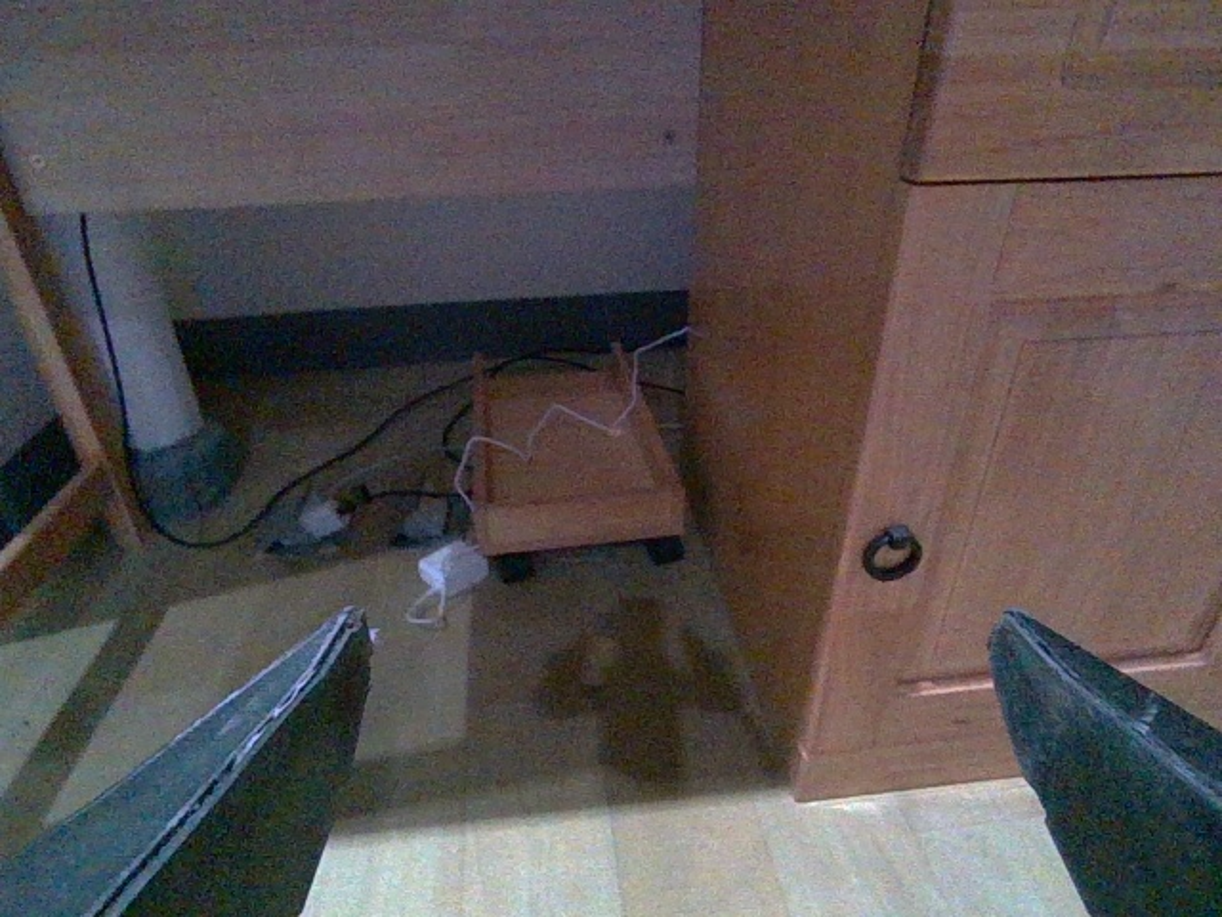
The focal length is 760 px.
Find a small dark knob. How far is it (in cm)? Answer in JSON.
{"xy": [898, 535], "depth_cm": 49.4}
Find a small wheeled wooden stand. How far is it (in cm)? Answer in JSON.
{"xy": [617, 472], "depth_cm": 101.1}
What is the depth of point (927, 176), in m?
0.380
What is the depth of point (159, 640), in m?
0.868
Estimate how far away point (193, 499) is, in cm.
111.9
